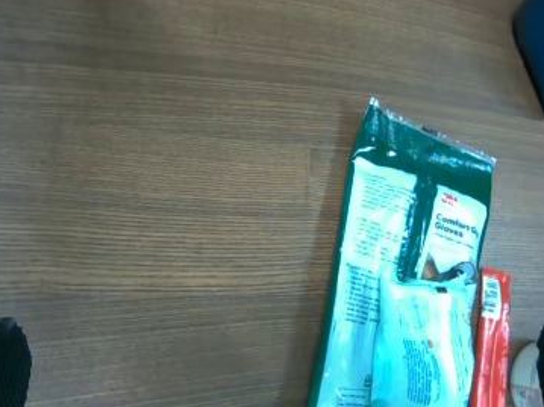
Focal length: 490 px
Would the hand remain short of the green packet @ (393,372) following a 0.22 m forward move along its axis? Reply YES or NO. NO
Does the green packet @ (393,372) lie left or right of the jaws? Right
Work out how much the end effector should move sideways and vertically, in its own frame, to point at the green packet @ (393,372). Right: 0.069 m and down: 0.183 m
